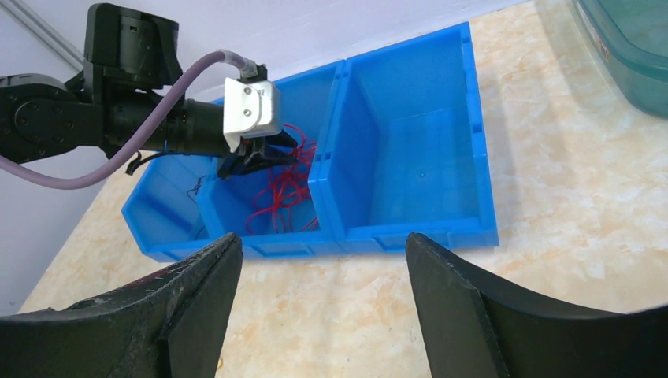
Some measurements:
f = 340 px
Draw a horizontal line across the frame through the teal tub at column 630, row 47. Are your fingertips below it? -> Yes.
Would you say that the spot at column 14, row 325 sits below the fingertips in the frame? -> Yes.
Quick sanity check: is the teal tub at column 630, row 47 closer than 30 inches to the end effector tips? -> yes
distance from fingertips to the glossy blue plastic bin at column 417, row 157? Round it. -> About 12 inches straight-line.
